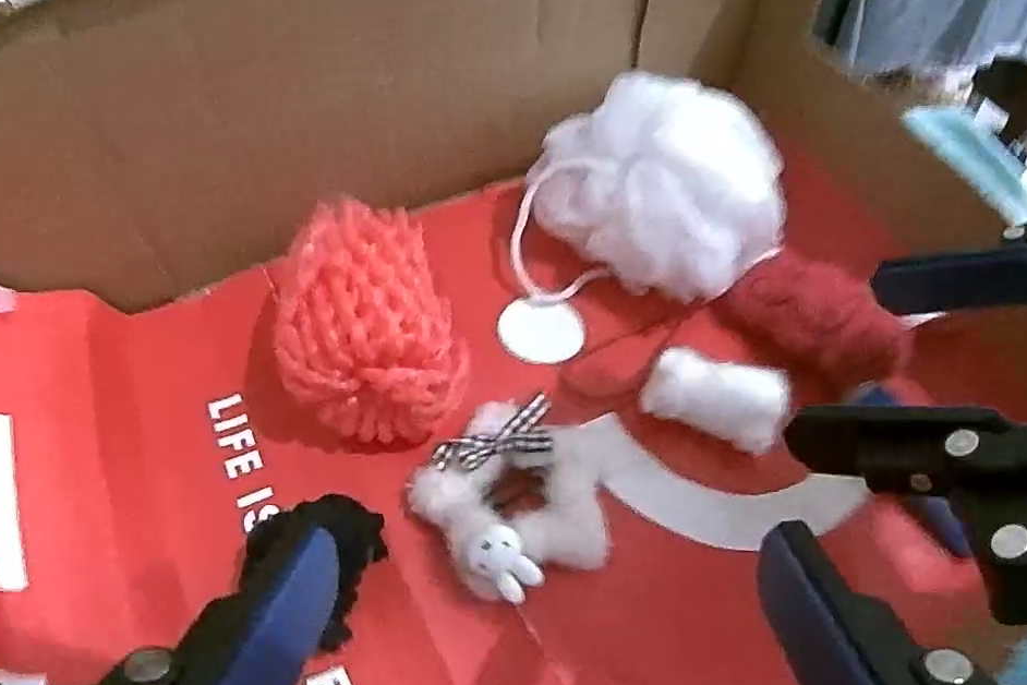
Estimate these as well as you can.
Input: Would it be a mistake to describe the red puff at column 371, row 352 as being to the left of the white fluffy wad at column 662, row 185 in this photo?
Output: no
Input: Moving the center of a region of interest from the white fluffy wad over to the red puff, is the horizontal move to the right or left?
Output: left
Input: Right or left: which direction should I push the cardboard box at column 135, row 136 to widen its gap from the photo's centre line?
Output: left
